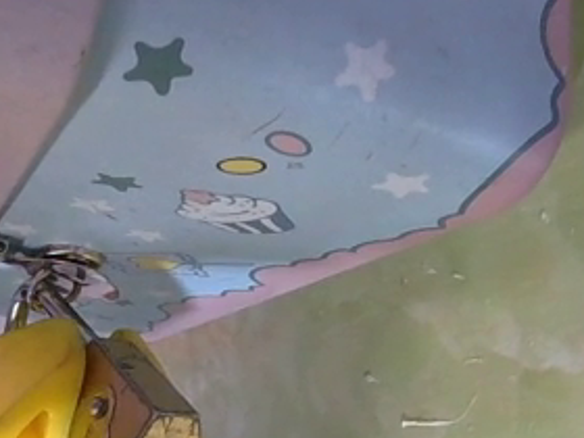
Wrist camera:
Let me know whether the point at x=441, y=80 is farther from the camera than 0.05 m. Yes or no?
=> Yes
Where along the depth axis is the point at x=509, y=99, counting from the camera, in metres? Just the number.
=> 0.096
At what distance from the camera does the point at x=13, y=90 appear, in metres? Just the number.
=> 0.087
